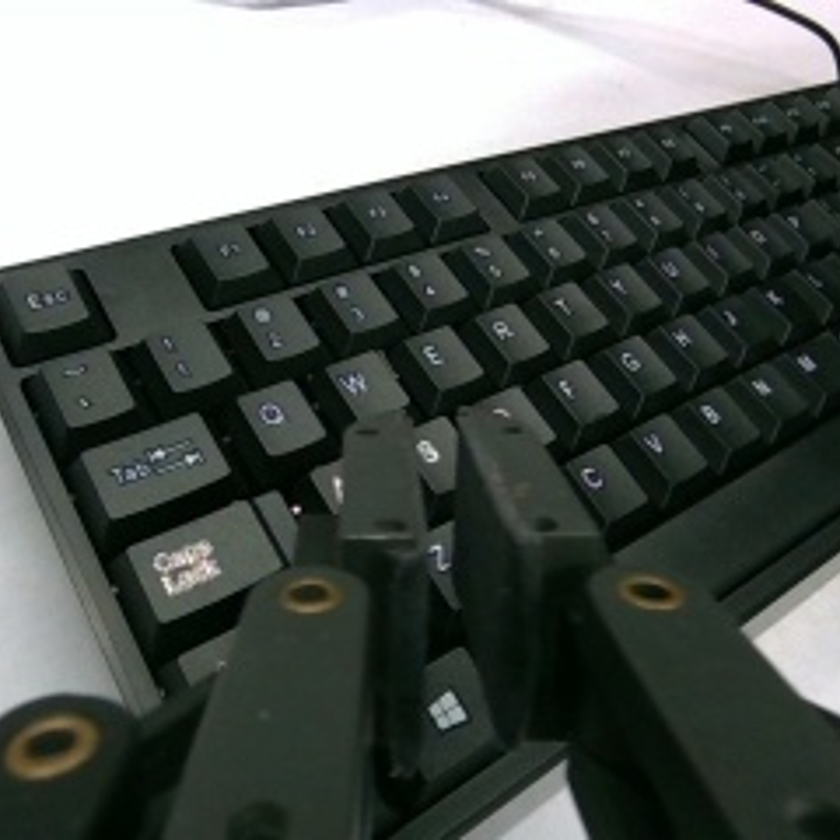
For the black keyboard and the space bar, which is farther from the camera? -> The black keyboard
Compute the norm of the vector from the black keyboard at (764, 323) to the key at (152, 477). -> 6 in
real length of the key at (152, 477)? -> 1 in
